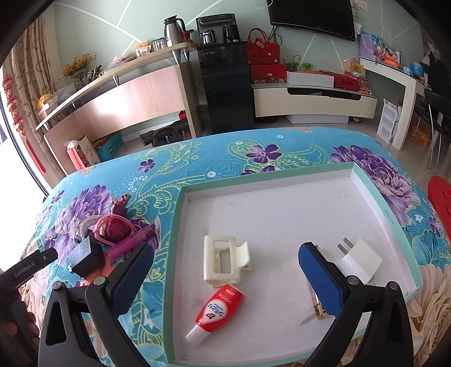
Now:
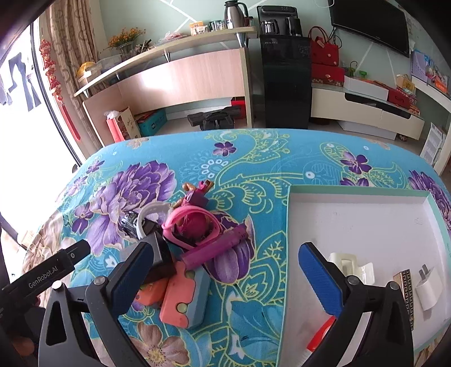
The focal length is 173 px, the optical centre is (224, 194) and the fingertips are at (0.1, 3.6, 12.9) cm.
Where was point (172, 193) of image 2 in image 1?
[108, 208]
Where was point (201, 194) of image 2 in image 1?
[123, 206]
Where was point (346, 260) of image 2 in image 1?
[220, 241]
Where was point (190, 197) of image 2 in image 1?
[113, 208]
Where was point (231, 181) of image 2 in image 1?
[147, 192]
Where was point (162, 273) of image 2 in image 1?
[93, 265]
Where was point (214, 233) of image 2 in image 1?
[131, 233]
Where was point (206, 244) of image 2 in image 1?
[123, 242]
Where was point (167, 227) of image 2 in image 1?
[95, 231]
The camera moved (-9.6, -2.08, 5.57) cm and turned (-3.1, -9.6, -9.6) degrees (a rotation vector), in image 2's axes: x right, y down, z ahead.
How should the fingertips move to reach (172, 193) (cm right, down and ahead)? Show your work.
In image 1: (108, 208)
Lens distortion: too large to triangulate
Estimated depth ≈ 26.2 cm
Right of the camera ≈ -8.2 cm
Down from the camera ≈ -0.2 cm
From the fingertips = (right, down, depth) - fingertips = (-8.2, -0.2, 26.2) - (0.1, 3.6, 12.9) = (-8.3, -3.8, 13.3) cm
Would closing now pinch that exact spot? no
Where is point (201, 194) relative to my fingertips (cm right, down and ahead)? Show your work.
In image 1: (123, 206)
Lens distortion: too large to triangulate
Estimated depth ≈ 21.7 cm
Right of the camera = (x - centre x) · depth / focal length = (201 - 224) · 21.7 / 173 = -2.9 cm
Down from the camera = (y - centre y) · depth / focal length = (194 - 194) · 21.7 / 173 = 0.0 cm
From the fingertips = (right, down, depth) - fingertips = (-2.9, 0.0, 21.7) - (0.1, 3.6, 12.9) = (-3.0, -3.6, 8.8) cm
Would closing now pinch that exact spot? no
